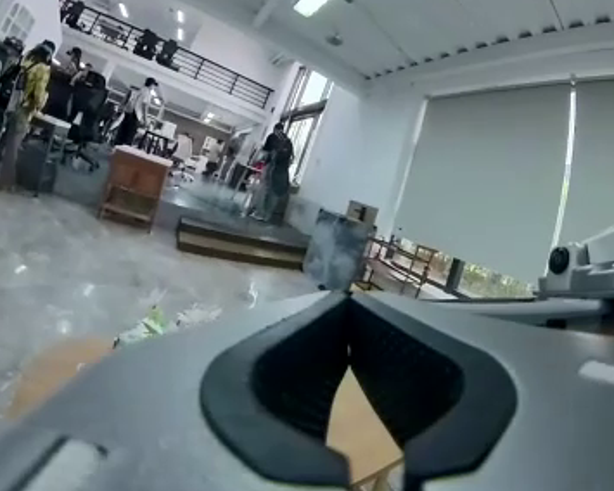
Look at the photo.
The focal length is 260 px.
Q: Does the surface at (450, 85) lie beyond 1 meter of the camera?
[a] Yes
[b] No
A: a
Q: how far the surface at (438, 220) from the surface at (479, 63)
[a] 1.72 meters
[b] 0.95 meters
[c] 3.12 meters
[d] 0.52 meters
A: a
Q: Camera-to-surface at (324, 146) range?
[a] 1.04 meters
[b] 2.13 meters
[c] 4.35 meters
[d] 0.51 meters
A: c
Q: The surface at (479, 63) nearer to the lens than the surface at (158, 206)?
[a] Yes
[b] No
A: a
Q: Compare the surface at (424, 196) with the surface at (566, 4): which one is closer to the camera?
[a] the surface at (566, 4)
[b] the surface at (424, 196)
A: a
